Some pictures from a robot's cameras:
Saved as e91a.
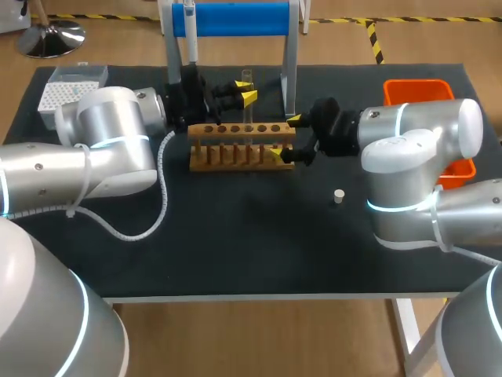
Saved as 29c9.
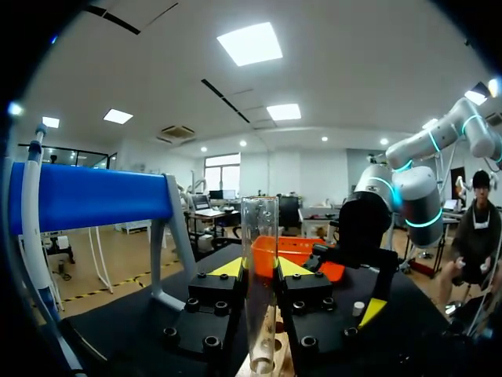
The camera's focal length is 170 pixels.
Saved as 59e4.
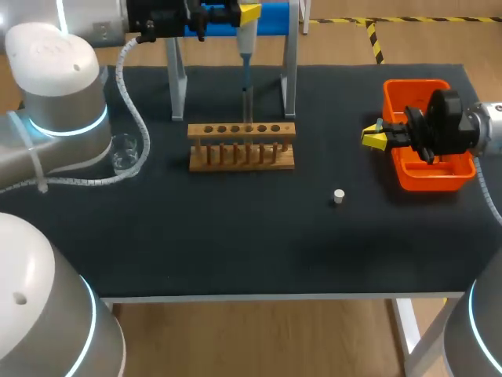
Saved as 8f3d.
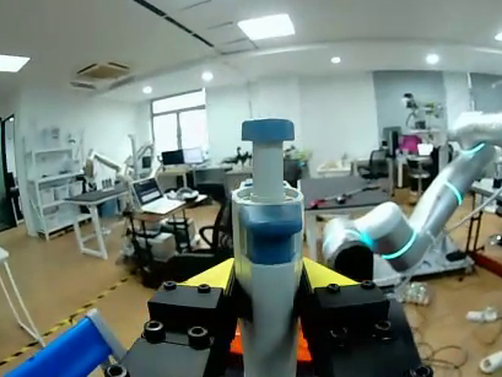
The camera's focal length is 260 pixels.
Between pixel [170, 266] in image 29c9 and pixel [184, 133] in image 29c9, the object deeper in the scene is pixel [184, 133] in image 29c9.
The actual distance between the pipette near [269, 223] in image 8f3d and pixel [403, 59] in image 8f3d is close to 497 centimeters.
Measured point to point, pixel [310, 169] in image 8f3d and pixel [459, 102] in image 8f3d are 376 centimeters apart.
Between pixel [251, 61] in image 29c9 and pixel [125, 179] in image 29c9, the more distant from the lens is pixel [251, 61] in image 29c9.
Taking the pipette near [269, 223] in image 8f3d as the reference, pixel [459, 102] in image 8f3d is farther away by 400 centimeters.
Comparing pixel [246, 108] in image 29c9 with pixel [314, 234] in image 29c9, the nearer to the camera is pixel [246, 108] in image 29c9.
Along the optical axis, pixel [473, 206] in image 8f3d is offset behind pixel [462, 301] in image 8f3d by 52 centimeters.
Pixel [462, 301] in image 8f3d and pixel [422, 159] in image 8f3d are 309 centimeters apart.
